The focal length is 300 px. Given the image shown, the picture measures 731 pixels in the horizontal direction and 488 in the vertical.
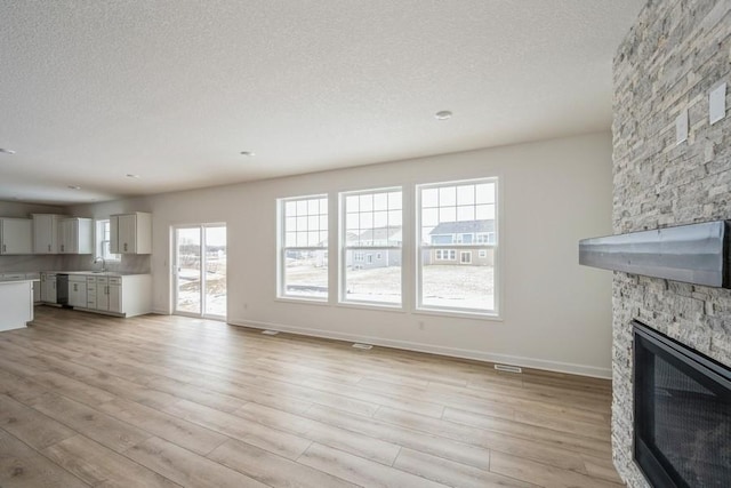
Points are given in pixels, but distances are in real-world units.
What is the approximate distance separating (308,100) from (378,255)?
2.57 metres

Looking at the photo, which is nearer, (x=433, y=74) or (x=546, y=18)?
(x=546, y=18)

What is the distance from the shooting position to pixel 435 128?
10.5 feet

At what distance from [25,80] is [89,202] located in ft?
24.2

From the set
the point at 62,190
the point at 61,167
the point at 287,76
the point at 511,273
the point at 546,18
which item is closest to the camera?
the point at 546,18

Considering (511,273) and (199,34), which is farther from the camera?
(511,273)

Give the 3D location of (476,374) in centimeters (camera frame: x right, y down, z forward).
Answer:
(126, 147, 342)

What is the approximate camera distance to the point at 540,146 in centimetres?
358

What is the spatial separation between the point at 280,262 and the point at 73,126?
3.14 meters

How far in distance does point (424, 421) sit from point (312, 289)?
10.1 ft

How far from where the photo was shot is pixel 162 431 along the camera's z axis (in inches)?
92.4

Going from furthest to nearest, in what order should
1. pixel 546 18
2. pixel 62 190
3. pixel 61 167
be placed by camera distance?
1. pixel 62 190
2. pixel 61 167
3. pixel 546 18

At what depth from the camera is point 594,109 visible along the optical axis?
110 inches

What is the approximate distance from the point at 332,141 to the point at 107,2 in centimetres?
222

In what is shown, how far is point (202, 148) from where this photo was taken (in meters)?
3.76

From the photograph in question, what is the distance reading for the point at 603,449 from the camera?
214 cm

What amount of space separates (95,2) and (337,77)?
1.37 m

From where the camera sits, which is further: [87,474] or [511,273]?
[511,273]

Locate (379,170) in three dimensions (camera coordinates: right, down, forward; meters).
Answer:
(0.21, -1.08, 4.50)

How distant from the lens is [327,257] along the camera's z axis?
197 inches

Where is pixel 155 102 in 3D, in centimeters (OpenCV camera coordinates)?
(-180, -122, 261)

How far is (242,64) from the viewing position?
209 cm

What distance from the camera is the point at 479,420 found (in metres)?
2.52
